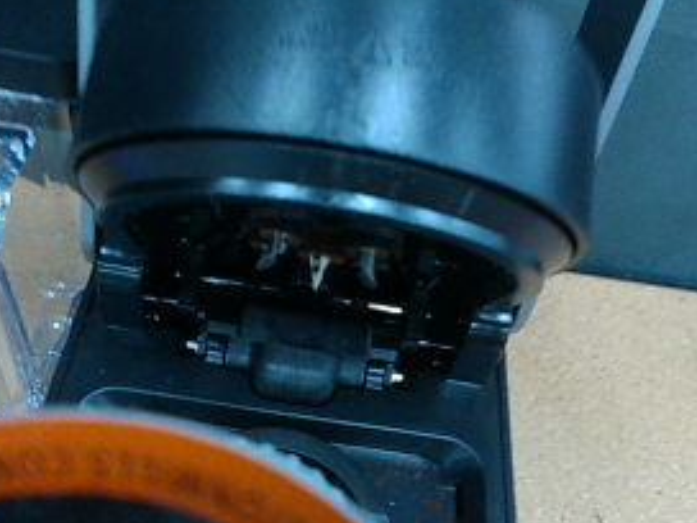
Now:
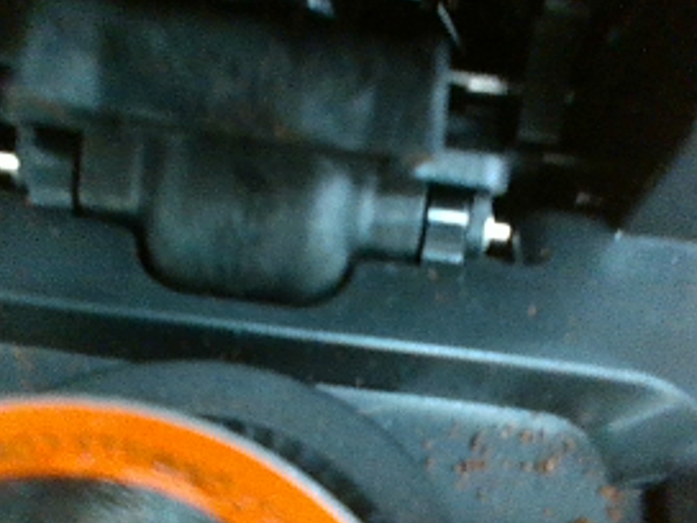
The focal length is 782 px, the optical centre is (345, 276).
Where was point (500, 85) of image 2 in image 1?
[401, 310]
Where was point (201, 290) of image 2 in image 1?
[275, 400]
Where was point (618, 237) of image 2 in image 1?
[447, 381]
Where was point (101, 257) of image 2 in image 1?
[235, 385]
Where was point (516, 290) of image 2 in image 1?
[403, 402]
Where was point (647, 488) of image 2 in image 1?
[456, 485]
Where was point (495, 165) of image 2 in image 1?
[394, 353]
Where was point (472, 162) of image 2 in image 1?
[385, 352]
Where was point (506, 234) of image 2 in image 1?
[401, 378]
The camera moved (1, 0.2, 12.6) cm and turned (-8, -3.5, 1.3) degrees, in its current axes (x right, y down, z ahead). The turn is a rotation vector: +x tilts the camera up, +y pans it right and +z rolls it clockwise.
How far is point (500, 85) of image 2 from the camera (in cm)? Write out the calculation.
Match in image 1: (401, 310)
Lens distortion: small
Without the rotation = (401, 310) rotated by (8, 3.5, -1.3) degrees = (449, 199)
Shift in y = 199 - 85 = 114 px
Pixels from centre = 199 - 276 = -77 px
Depth = (focal length * move down - pixels from centre * move ahead) / shift = (782 * 0.2 - (-77) * 12.6) / 114 = (156.4 - (-970.2)) / 114 = 1126.6 / 114 = 9.9 cm
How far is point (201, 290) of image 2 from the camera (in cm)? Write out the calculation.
Match in image 1: (275, 400)
Lens distortion: small
Without the rotation = (275, 400) rotated by (8, 3.5, -1.3) degrees = (325, 291)
Shift in x = 325 - 201 = 124 px
Pixels from centre = 325 - 345 = -20 px
Depth = (focal length * move right - pixels from centre * move ahead) / shift = (782 * 1 - (-20) * 12.6) / 124 = (782 - (-252)) / 124 = 1034 / 124 = 8.3 cm
